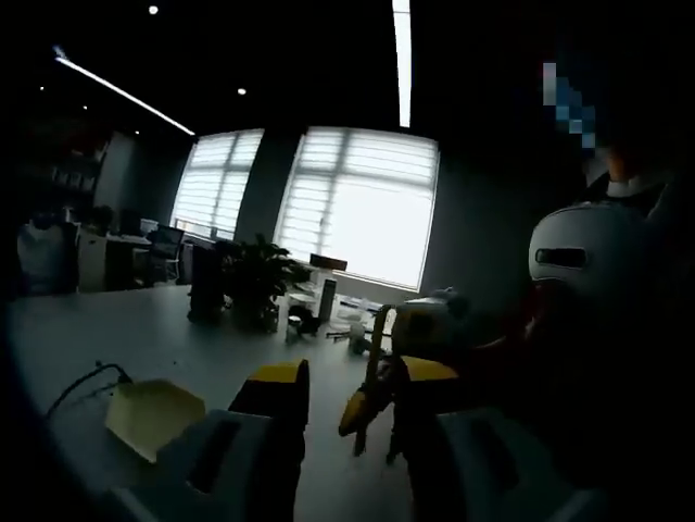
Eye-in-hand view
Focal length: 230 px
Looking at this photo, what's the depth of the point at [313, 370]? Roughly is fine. around 0.62 metres
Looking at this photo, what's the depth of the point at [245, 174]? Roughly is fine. around 2.76 metres
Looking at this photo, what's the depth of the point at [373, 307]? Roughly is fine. around 1.76 metres
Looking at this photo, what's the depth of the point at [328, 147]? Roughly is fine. around 2.56 metres
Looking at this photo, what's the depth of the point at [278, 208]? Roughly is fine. around 2.60 metres
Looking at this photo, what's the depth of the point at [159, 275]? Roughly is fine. around 1.75 metres
